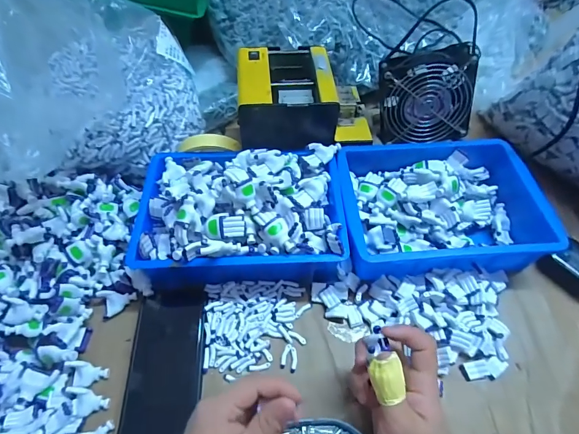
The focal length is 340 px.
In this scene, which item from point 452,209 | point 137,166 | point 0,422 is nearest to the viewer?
point 0,422

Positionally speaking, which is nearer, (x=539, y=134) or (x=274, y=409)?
(x=274, y=409)

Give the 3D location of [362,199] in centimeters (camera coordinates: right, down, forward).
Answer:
(9.8, -2.4, 46.4)

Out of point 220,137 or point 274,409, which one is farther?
point 220,137

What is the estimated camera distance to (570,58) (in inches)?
17.43

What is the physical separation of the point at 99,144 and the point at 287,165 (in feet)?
0.792

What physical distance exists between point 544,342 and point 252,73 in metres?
0.478

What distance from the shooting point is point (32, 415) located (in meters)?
0.343

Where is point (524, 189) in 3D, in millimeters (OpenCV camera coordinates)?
(304, -35, 446)

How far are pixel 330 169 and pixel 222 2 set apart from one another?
407 millimetres

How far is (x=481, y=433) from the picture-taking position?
0.346 m

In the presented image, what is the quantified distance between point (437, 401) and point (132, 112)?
19.08 inches

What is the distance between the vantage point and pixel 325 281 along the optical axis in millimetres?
430

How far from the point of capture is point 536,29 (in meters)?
0.690

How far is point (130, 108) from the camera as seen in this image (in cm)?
47.2

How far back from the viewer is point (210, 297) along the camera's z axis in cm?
42.0

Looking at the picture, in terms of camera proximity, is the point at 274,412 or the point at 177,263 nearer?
the point at 274,412

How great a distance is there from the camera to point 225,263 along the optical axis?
1.248 ft

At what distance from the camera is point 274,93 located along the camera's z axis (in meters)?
0.468

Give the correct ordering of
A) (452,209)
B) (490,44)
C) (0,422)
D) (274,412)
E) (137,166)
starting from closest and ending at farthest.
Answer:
(274,412) → (0,422) → (452,209) → (137,166) → (490,44)

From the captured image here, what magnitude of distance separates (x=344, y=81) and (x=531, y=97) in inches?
11.02

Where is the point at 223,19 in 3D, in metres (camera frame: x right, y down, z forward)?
(-0.117, -0.348, 0.607)

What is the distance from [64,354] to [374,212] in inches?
15.66
